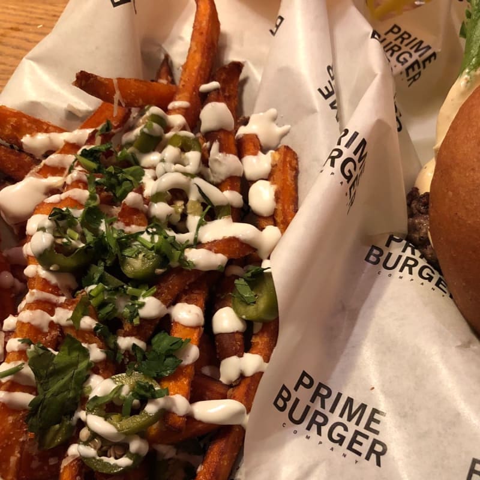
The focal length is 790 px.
Q1. How far do you reckon the cilantro leaf at pixel x=56, y=383 is from the burger patty at pixel x=420, y=225?
a: 0.09 m b: 0.17 m
A1. b

Q2. Along the viewing direction, how far away is the burger patty?
a: 0.08 m b: 0.34 m c: 0.17 m
A2. b

Q3. the depth at the cilantro leaf at pixel x=56, y=383?
a: 0.28 m b: 0.17 m
A3. a

Q4. distance between the point at x=77, y=24 and the fried potato fry at pixel x=223, y=135?
a: 0.10 m b: 0.42 m c: 0.21 m d: 0.05 m
A4. a

Q5. Find the distance between the fried potato fry at pixel x=223, y=135 and the camera.
a: 0.60 m b: 0.33 m c: 0.19 m
A5. b

Q6. From the viewpoint of this shot, is the point at x=77, y=24 under 0.3 m away?
a: No b: Yes
A6. a

Q7. Estimate the distance between the camera and the point at x=297, y=125.
a: 0.70 m b: 0.35 m
A7. b

